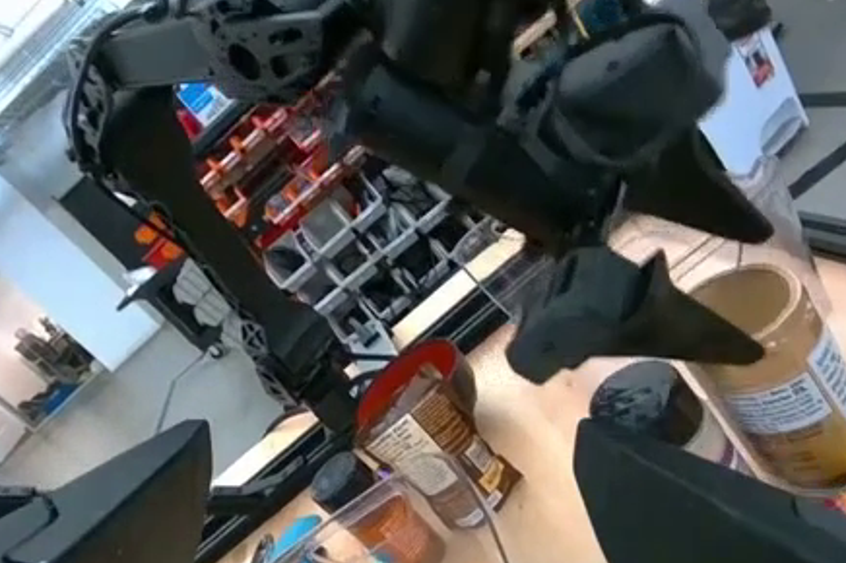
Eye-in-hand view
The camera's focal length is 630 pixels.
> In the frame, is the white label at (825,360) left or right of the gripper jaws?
right
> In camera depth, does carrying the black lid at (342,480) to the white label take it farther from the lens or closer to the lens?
closer
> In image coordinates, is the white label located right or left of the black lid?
right
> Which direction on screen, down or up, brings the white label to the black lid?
down
